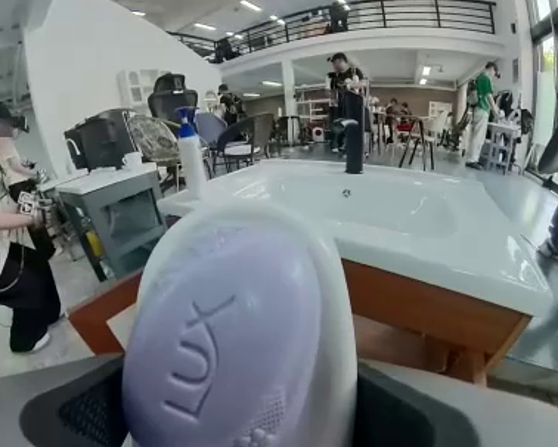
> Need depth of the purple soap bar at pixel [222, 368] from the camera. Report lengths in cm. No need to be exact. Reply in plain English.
Its depth is about 5 cm.
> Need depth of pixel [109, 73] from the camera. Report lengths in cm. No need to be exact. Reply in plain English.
Its depth is about 262 cm.
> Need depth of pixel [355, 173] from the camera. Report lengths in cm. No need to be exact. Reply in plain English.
Its depth is about 54 cm.
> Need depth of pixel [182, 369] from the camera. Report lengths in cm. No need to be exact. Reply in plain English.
Its depth is about 5 cm.
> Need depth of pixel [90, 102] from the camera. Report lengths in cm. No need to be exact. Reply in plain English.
Its depth is about 237 cm.
